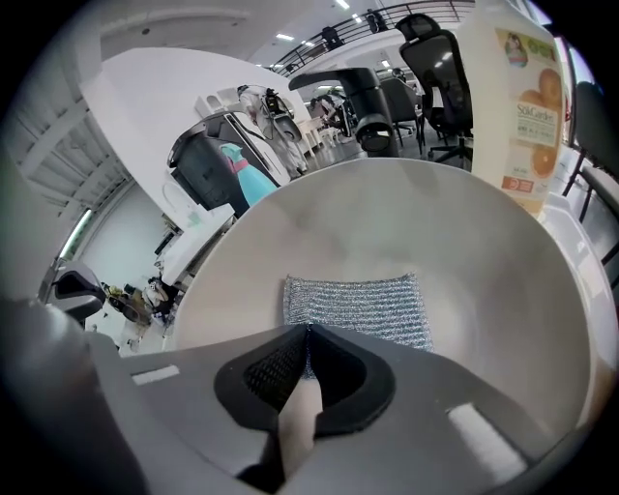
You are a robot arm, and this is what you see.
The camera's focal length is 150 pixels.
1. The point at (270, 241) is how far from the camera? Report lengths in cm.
Roughly 14.2 cm
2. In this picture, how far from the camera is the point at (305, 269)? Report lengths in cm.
Roughly 16.6 cm
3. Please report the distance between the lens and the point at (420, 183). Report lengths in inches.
Roughly 5.3 in
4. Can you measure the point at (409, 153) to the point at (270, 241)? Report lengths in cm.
Roughly 203.7 cm
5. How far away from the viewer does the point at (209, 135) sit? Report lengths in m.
Roughly 0.697 m
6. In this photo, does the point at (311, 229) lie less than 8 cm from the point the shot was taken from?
No
